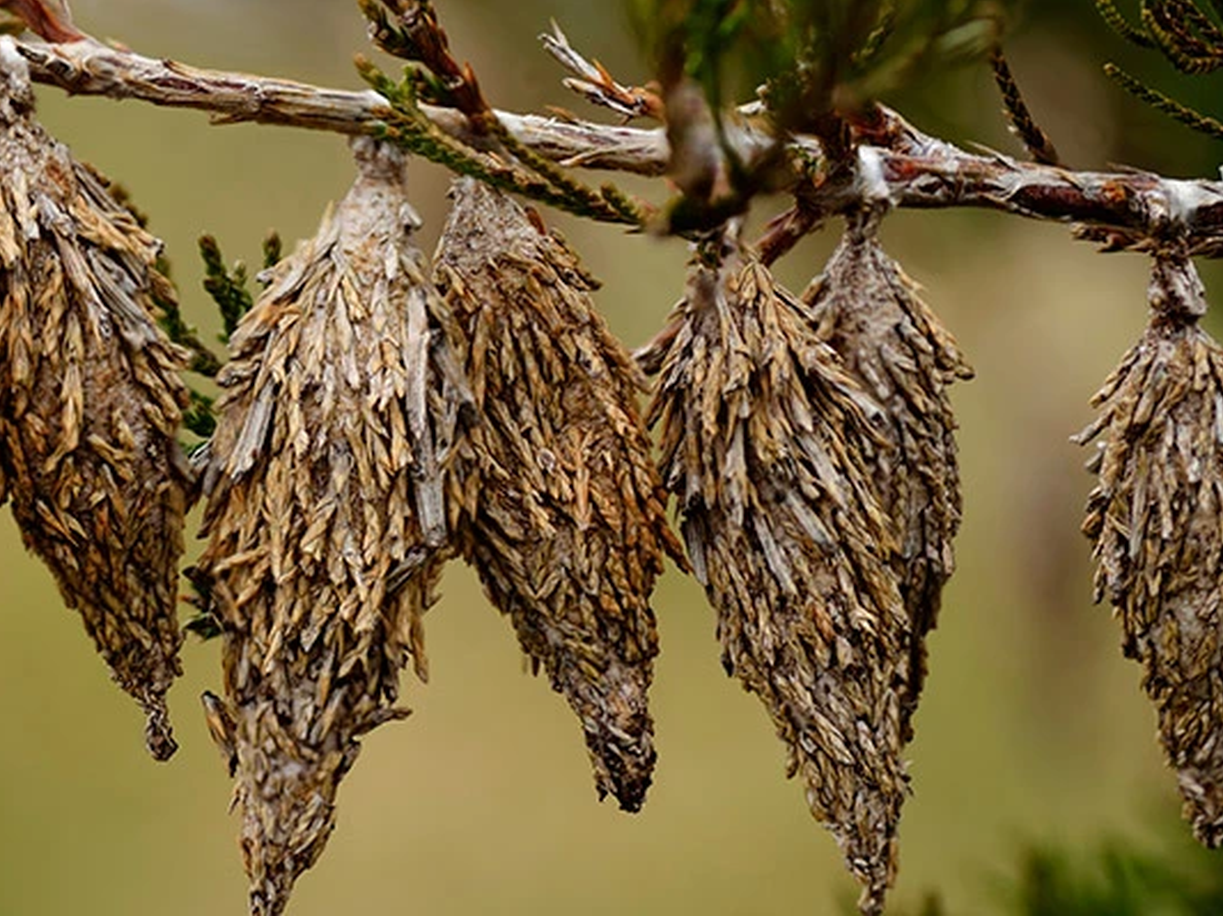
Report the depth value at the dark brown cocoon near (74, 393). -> Roughly 13.3 centimetres from the viewpoint.
